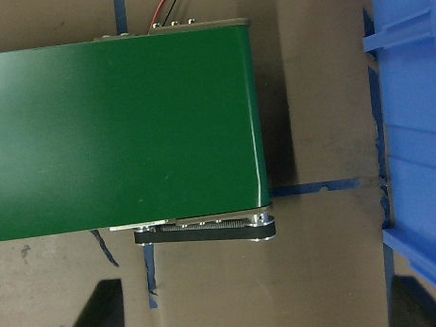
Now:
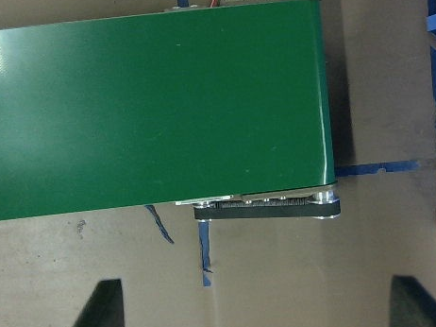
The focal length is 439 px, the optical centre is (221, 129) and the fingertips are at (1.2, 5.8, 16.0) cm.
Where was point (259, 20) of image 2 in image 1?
[189, 47]
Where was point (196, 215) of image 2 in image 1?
[136, 238]
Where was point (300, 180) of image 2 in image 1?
[234, 203]
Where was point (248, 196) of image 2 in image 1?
[185, 220]
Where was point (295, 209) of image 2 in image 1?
[232, 231]
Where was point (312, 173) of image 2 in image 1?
[246, 197]
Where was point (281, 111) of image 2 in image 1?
[214, 137]
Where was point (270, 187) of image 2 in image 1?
[205, 211]
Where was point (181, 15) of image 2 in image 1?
[114, 43]
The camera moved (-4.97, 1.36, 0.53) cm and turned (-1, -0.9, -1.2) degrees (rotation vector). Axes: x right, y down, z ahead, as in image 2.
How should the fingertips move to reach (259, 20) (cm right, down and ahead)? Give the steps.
In image 1: (189, 47)
Lens distortion: small
Corrected for the turn = (189, 47) rotated by (1, 0.9, 1.2) degrees = (198, 39)
Shift in x = 198 - 259 = -61 px
Pixels from centre = 198 - 221 = -23 px
Depth = (focal length * move right - pixels from centre * move ahead) / shift = (439 * (-4.97) - (-23) * 0.53) / (-61) = (-2181.83 - (-12.19)) / (-61) = -2169.64 / (-61) = 35.6 cm
Right of the camera = (x - centre x) * depth / focal length = (259 - 221) * 35.6 / 439 = 3.1 cm
Down from the camera = (y - centre y) * depth / focal length = (20 - 129) * 35.6 / 439 = -8.8 cm
Offset = (right, down, depth) - fingertips = (3.1, -8.8, 35.6) - (1.2, 5.8, 16.0) = (1.9, -14.6, 19.6) cm
Between the fingers? no
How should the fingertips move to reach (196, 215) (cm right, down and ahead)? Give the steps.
In image 1: (136, 238)
Lens distortion: small
Corrected for the turn = (136, 238) rotated by (1, 0.9, 1.2) degrees = (141, 228)
Shift in x = 141 - 196 = -55 px
Pixels from centre = 141 - 221 = -80 px
Depth = (focal length * move right - pixels from centre * move ahead) / shift = (439 * (-4.97) - (-80) * 0.53) / (-55) = (-2181.83 - (-42.4)) / (-55) = -2139.43 / (-55) = 38.9 cm
Right of the camera = (x - centre x) * depth / focal length = (196 - 221) * 38.9 / 439 = -2.2 cm
Down from the camera = (y - centre y) * depth / focal length = (215 - 129) * 38.9 / 439 = 7.6 cm
Offset = (right, down, depth) - fingertips = (-2.2, 7.6, 38.9) - (1.2, 5.8, 16.0) = (-3.4, 1.8, 22.9) cm
Between the fingers? no
